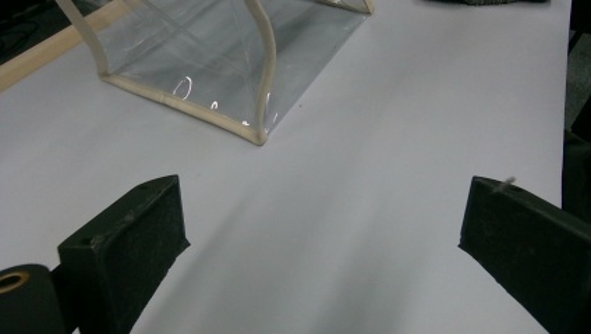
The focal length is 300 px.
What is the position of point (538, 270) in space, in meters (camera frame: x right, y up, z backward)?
(0.056, -0.024, -0.069)

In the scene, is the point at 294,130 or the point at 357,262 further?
the point at 294,130

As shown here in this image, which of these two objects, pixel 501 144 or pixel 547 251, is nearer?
pixel 547 251

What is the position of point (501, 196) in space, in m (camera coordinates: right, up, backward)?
(0.053, -0.008, -0.077)

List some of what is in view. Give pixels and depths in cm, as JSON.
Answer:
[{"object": "bag", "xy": [209, 77], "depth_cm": 31.9}]

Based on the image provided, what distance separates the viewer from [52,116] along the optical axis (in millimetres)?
296

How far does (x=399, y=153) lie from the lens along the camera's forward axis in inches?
9.99

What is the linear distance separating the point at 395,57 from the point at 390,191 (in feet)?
0.56

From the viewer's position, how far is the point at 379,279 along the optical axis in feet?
0.64

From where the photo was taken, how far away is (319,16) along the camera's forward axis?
15.03 inches

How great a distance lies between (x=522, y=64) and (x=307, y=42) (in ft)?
0.75

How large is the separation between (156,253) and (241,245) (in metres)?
0.14

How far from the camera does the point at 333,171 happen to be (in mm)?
246

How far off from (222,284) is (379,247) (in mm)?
108

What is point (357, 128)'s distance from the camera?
272 millimetres

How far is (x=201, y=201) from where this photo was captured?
0.23 m

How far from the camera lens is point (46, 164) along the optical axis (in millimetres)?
261

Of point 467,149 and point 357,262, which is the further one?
point 467,149
